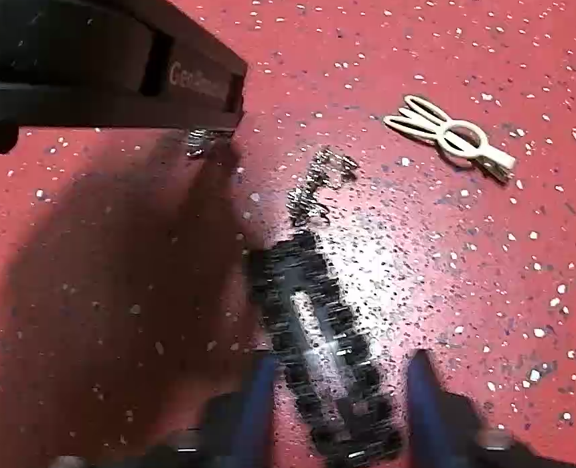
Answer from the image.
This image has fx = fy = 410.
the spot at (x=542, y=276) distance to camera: 128 millimeters
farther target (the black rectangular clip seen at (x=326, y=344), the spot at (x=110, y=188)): The spot at (x=110, y=188)
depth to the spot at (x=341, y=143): 161 millimeters
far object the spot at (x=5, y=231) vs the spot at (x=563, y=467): The spot at (x=5, y=231)
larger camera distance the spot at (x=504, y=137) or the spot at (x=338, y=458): The spot at (x=504, y=137)
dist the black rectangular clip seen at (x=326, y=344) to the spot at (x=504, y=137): 114 millimeters
